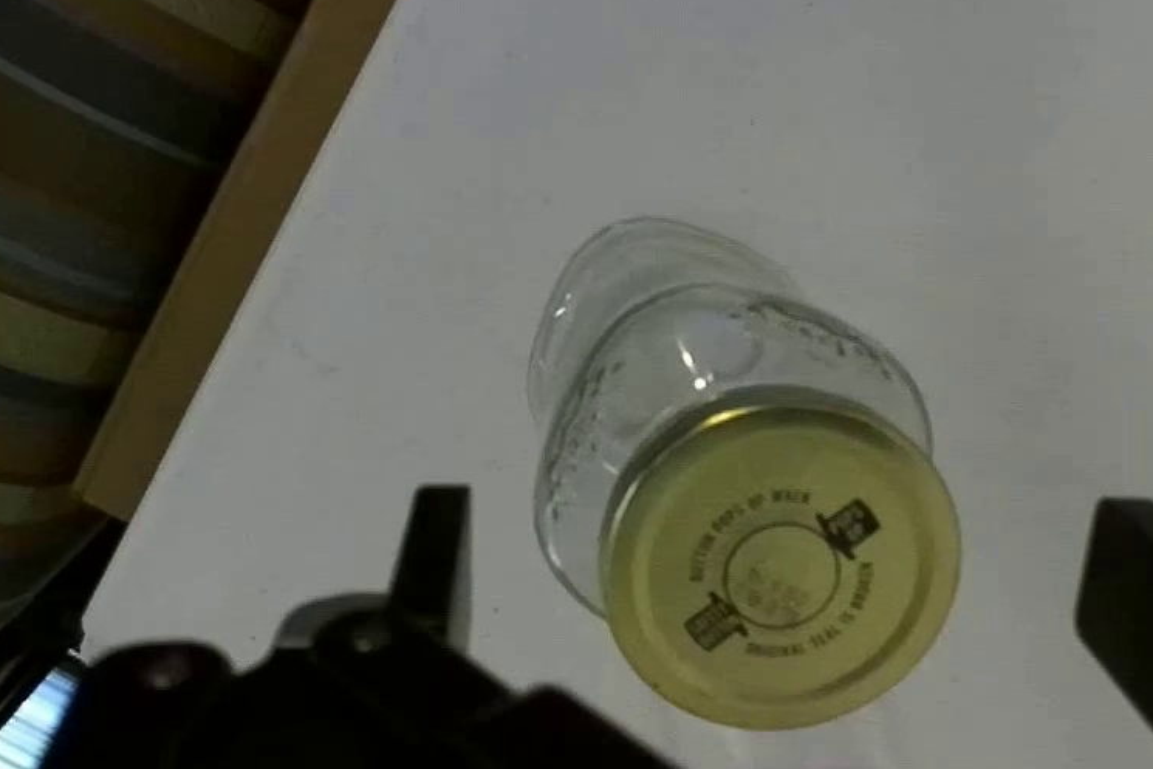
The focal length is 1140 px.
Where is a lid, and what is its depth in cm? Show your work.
Location: (780, 526)
Edges: (602, 563), (958, 563)
Apparent span = 958 - 602 = 356 px
True span: about 6.3 cm
Depth = focal length * true span / apparent span = 1140 * 6.3 / 356 = 20.2 cm
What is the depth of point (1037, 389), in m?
0.384
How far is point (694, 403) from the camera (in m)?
0.212
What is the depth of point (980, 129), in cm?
35.8
